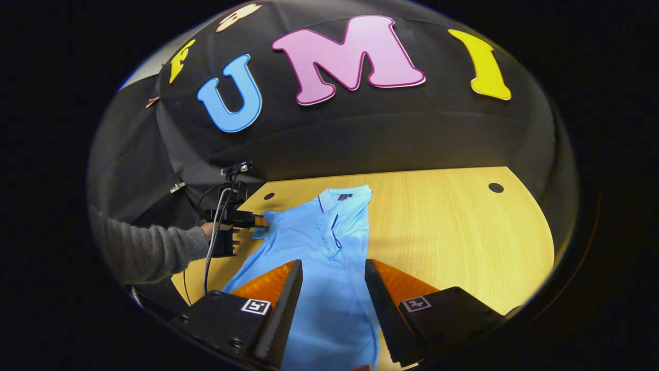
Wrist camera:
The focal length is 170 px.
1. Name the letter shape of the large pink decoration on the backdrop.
The letter M
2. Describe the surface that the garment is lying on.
A light wooden tabletop
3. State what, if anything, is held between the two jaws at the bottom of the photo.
Nothing; the jaws are open
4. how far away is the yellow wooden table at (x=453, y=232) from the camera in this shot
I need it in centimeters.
~25.4cm
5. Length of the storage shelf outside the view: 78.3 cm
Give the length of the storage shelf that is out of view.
The storage shelf is 78.3 cm long.
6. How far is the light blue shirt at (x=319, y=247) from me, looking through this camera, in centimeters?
~36.5cm
